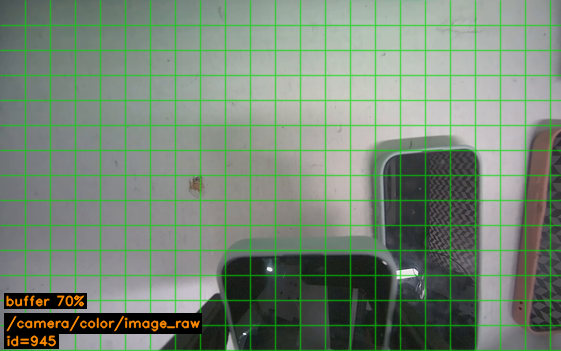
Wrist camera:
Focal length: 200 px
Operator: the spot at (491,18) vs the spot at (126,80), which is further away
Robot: the spot at (491,18)
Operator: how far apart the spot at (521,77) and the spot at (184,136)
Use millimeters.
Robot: 238mm
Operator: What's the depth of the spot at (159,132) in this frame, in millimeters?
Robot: 117mm
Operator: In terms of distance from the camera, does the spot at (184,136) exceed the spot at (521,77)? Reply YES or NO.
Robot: NO
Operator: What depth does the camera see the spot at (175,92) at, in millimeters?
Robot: 116mm
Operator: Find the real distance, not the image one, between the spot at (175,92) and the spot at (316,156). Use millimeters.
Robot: 92mm
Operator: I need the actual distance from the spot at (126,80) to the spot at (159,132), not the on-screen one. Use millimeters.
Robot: 32mm
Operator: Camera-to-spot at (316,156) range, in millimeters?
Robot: 128mm
